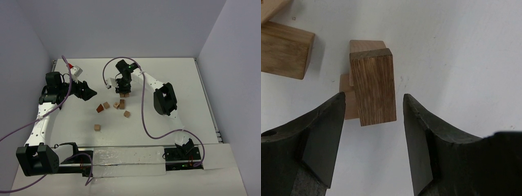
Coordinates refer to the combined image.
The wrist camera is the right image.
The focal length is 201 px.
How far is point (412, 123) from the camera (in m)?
0.099
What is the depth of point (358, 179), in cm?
25.9
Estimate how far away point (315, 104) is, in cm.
19.9
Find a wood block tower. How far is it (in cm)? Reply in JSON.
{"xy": [372, 76], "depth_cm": 13.9}
